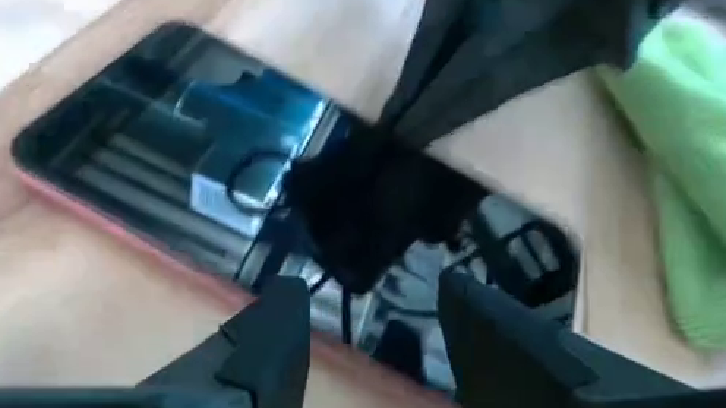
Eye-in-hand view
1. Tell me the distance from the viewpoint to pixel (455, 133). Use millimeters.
166 millimeters
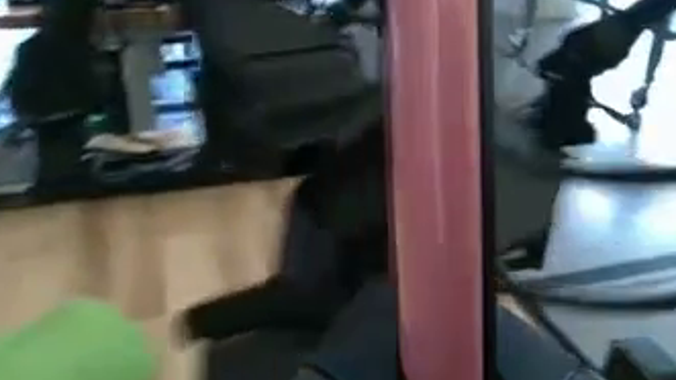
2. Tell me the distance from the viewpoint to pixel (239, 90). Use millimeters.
302 millimeters
